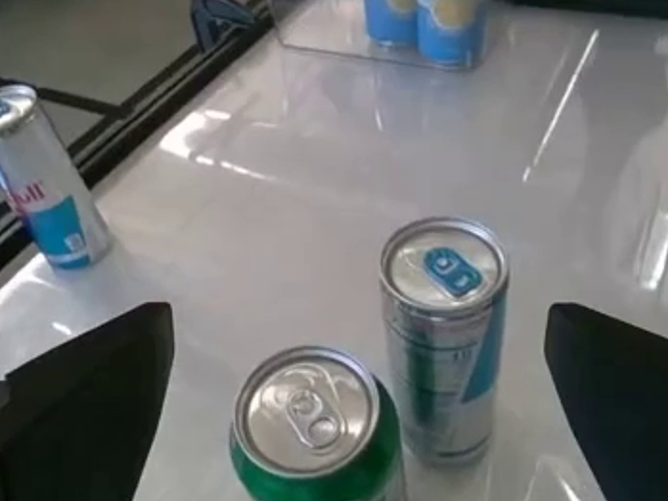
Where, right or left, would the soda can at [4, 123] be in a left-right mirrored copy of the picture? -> right
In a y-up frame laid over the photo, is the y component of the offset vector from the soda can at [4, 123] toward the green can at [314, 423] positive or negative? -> negative
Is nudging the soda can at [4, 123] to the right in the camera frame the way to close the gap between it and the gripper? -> yes
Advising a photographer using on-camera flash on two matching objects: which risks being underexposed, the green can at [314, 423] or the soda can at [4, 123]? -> the soda can
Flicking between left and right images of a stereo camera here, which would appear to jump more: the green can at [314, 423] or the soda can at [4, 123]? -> the green can
